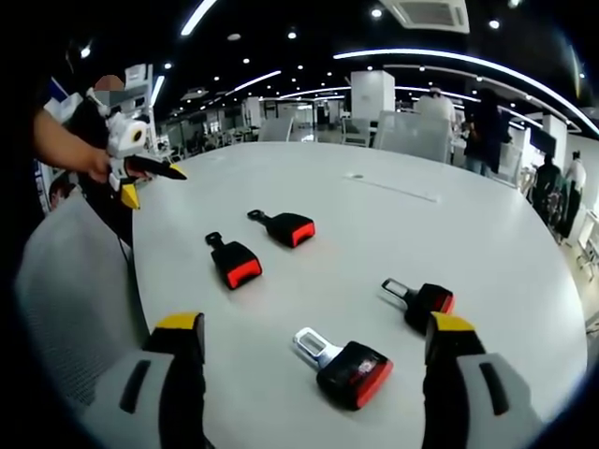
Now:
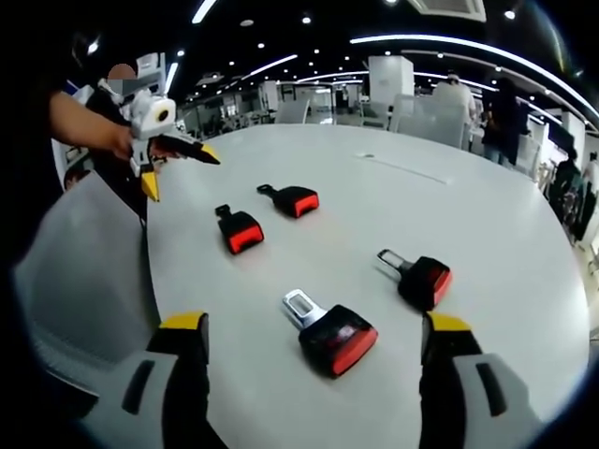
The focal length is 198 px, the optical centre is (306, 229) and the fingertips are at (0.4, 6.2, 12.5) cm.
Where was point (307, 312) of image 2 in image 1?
[320, 351]
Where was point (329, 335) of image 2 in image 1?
[349, 373]
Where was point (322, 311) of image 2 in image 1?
[336, 348]
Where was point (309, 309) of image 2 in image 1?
[322, 347]
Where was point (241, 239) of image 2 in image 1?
[239, 274]
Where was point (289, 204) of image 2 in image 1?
[286, 233]
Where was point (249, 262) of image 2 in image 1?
[248, 297]
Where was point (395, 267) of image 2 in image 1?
[400, 296]
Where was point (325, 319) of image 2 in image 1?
[341, 357]
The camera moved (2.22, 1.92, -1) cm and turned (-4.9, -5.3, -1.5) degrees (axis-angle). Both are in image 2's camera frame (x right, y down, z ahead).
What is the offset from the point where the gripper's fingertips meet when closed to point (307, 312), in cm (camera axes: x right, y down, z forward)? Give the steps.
Same point in image 1: (320, 351)
Lens distortion: noticeable, but triangulation still works here
Without the rotation = (320, 351) rotated by (4.9, 5.3, 1.5) degrees = (335, 330)
Parallax in x = 335 - 307 = 28 px
Pixels from centre = 335 - 306 = 29 px
Depth = (focal length × move right - pixels from centre × move ahead) / parallax = (198 × 2.22 - 29 × (-1)) / 28 = (439.56 - (-29)) / 28 = 468.56 / 28 = 16.7 cm
Right of the camera ≈ 0.0 cm
Down from the camera ≈ 7.6 cm
From the fingertips = (right, down, depth) - fingertips = (0.0, 7.6, 16.7) - (0.4, 6.2, 12.5) = (-0.4, 1.4, 4.2) cm
Would the fingertips close on that exact spot? no
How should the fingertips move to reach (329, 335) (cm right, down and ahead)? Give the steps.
Same point in image 1: (349, 373)
Lens distortion: too large to triangulate
Depth by eye ≈ 12.6 cm
Right of the camera ≈ 1.6 cm
Down from the camera ≈ 7.6 cm
From the fingertips = (right, down, depth) - fingertips = (1.6, 7.6, 12.6) - (0.4, 6.2, 12.5) = (1.2, 1.4, 0.1) cm
Would the fingertips close on that exact spot? maybe
